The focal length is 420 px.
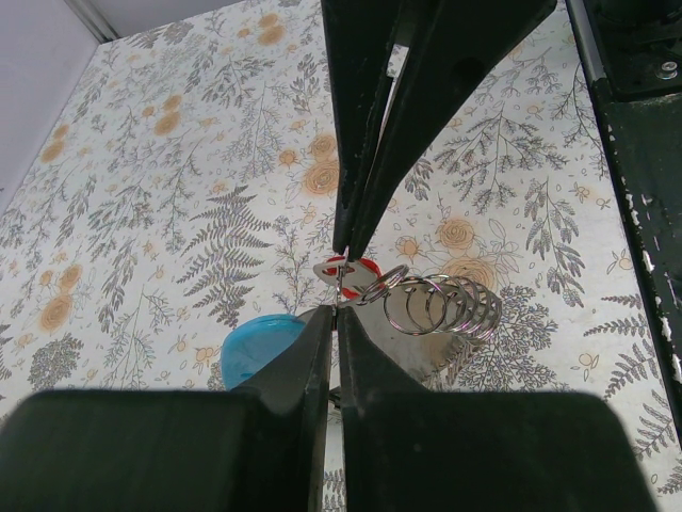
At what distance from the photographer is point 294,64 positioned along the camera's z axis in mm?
502

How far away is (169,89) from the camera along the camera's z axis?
570mm

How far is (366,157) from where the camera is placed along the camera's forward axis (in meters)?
0.12

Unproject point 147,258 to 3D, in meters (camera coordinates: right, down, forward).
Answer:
(-0.200, -0.003, 0.422)

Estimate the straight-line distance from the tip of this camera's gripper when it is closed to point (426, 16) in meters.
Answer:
0.10

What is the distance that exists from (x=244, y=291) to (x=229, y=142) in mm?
198

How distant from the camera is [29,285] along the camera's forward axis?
462mm

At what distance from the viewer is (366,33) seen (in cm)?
9.4

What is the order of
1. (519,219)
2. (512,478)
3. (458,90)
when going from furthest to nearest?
(519,219) → (458,90) → (512,478)

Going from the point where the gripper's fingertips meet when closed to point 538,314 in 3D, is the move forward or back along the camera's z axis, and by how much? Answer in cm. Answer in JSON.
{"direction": "forward", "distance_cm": 12.7}

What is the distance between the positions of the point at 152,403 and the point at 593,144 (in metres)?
0.37

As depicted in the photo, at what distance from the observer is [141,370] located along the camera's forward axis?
357 mm

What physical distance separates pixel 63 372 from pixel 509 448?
0.46 m

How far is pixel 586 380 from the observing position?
25.0 centimetres

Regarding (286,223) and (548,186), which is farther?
(286,223)

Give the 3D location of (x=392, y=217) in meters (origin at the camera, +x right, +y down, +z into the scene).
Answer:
(0.041, -0.037, 0.351)

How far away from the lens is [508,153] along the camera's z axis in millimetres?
345

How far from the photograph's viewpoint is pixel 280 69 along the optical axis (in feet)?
1.66

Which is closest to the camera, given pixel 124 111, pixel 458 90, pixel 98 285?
pixel 458 90

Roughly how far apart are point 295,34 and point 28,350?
47.6 centimetres

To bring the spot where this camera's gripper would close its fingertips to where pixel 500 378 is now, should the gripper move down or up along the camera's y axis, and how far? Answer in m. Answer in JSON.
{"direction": "down", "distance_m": 0.056}

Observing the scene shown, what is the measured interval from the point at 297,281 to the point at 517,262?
17.3 centimetres

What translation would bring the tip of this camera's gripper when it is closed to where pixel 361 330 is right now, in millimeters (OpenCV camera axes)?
(9, 1, -31)

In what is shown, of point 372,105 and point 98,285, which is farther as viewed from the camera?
point 98,285

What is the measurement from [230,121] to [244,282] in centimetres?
22.4

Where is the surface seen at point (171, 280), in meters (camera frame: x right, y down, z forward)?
(-0.166, 0.018, 0.397)
